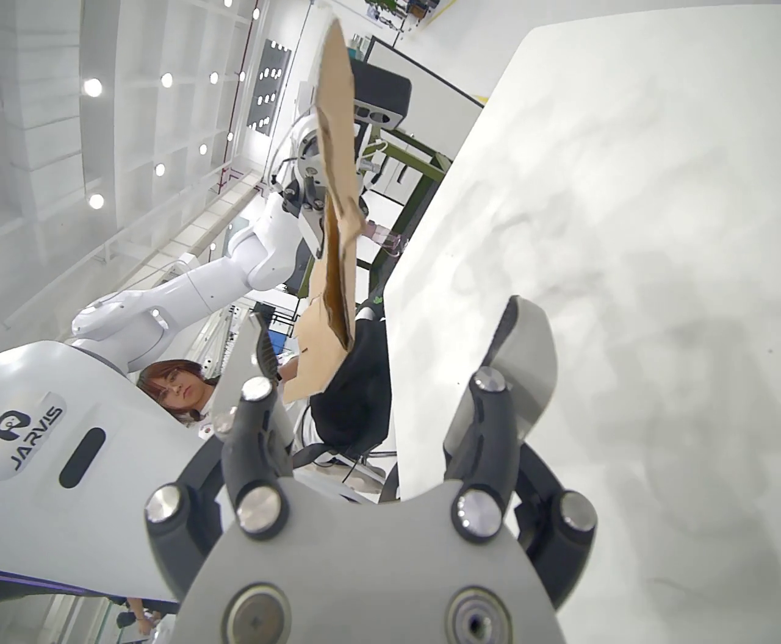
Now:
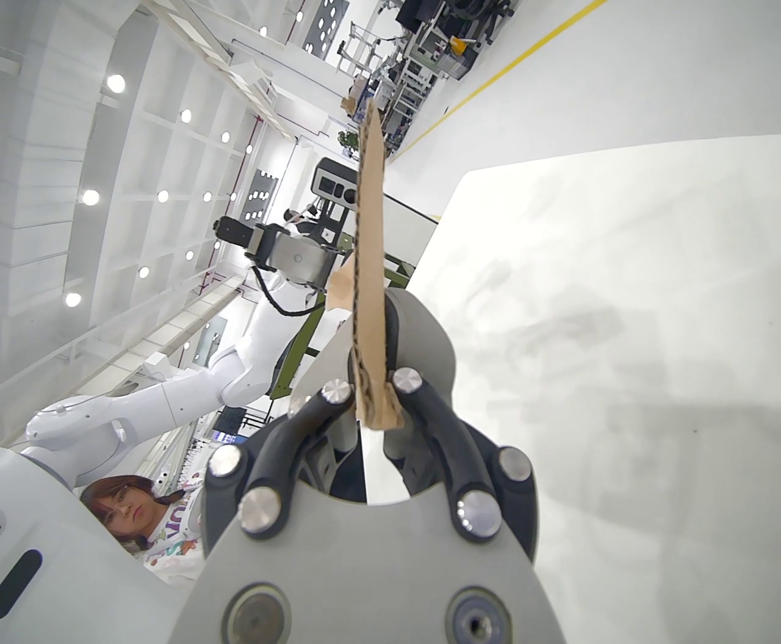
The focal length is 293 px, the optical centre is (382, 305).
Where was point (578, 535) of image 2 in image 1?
[608, 437]
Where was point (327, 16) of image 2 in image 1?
out of view
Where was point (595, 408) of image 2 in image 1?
[653, 317]
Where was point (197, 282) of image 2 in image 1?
[215, 179]
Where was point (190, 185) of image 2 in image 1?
[194, 64]
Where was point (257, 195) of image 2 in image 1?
[269, 73]
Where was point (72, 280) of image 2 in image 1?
[91, 181]
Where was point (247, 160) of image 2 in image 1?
[254, 28]
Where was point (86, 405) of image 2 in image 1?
[119, 297]
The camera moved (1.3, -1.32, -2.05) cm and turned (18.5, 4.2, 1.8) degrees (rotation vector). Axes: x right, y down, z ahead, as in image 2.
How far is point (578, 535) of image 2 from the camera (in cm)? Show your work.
Same point in image 1: (608, 437)
Lens distortion: too large to triangulate
Depth by eye ~ 18.5 cm
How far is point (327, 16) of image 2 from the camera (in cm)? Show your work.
Same point in image 1: out of view, so can't triangulate
Depth by eye ~ 457.6 cm
